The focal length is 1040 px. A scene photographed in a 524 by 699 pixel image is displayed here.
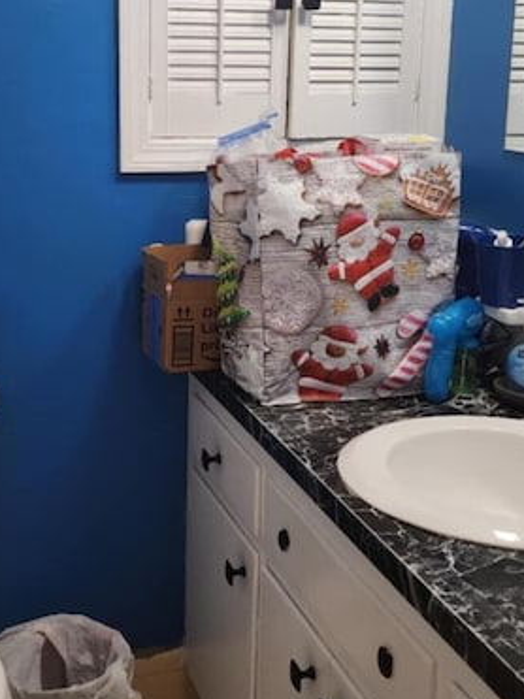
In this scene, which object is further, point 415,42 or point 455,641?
point 415,42

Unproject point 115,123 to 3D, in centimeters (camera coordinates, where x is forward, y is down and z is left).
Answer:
(199, -44, 29)

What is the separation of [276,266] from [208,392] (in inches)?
14.9

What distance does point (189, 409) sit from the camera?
2.18 metres

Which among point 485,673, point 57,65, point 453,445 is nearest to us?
point 485,673

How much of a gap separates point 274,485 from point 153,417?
58 cm

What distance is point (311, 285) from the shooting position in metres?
1.75

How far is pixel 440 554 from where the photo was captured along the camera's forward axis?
1238 millimetres

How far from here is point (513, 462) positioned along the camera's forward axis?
1.60m

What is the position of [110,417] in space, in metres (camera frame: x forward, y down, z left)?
(2.15, 0.14, 0.31)

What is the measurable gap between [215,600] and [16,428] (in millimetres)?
520

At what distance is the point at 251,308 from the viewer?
1.75 meters

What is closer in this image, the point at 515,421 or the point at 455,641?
the point at 455,641

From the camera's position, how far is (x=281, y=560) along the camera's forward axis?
166 cm

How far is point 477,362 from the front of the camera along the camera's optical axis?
1836 millimetres

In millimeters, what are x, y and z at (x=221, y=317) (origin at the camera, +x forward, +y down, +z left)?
(1867, -59, 74)

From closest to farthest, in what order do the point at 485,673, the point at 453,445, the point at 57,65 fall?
the point at 485,673 → the point at 453,445 → the point at 57,65

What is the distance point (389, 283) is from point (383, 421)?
0.25 metres

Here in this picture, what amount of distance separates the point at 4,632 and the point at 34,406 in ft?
1.49

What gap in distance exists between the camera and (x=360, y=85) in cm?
211

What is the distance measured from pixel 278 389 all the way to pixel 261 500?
0.19 m

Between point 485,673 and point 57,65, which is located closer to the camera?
point 485,673

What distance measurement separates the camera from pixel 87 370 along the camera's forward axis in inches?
83.1
